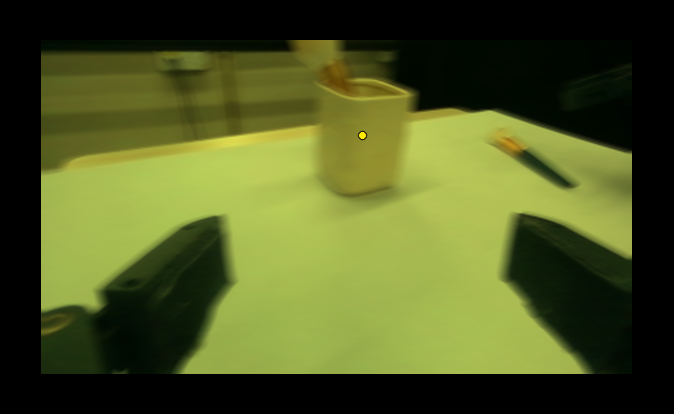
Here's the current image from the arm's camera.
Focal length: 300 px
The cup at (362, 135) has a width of 0.095m.
